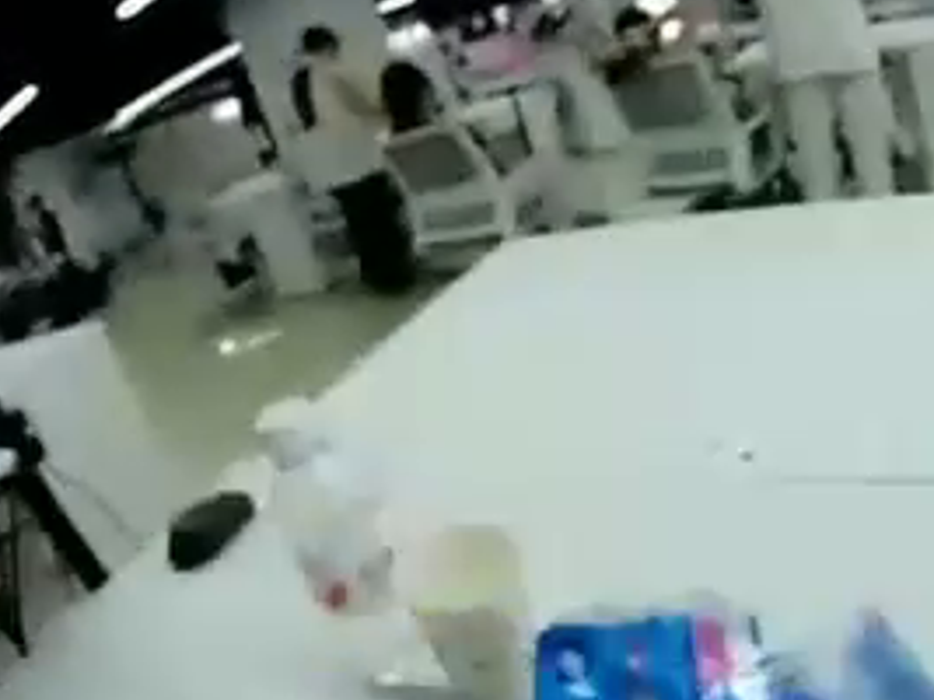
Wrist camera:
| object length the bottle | 4.7 in. |
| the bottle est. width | 2.1 in. |
